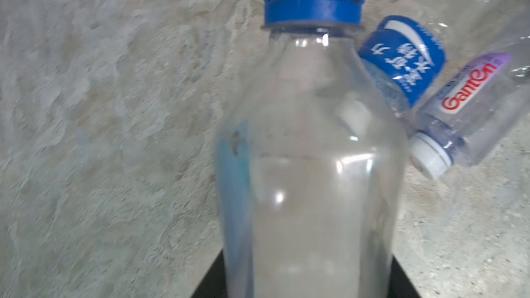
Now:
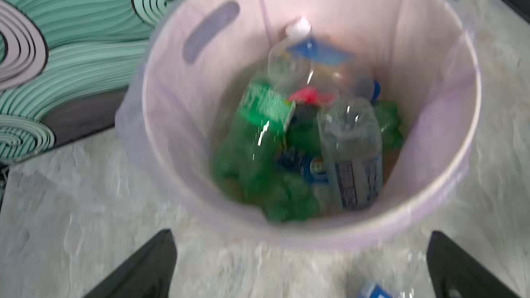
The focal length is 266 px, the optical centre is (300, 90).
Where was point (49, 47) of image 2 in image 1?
out of view
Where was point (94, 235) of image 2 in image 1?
[23, 23]
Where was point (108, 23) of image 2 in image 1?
out of view
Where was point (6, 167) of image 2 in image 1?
out of view
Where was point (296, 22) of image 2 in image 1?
out of view
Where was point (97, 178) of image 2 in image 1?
out of view
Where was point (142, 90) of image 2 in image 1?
out of view
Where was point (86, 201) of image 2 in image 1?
out of view
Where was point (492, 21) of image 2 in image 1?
out of view
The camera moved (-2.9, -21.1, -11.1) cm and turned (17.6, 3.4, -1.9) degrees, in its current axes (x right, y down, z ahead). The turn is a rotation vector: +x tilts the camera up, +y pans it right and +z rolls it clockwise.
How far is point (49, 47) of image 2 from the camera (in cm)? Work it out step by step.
In image 1: out of view, so can't triangulate
Depth ≈ 40.5 cm
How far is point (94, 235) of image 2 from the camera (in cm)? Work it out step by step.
In image 1: (23, 23)
Lens distortion: small, but non-square pixels can throw off triangulation
Depth ≈ 43.4 cm
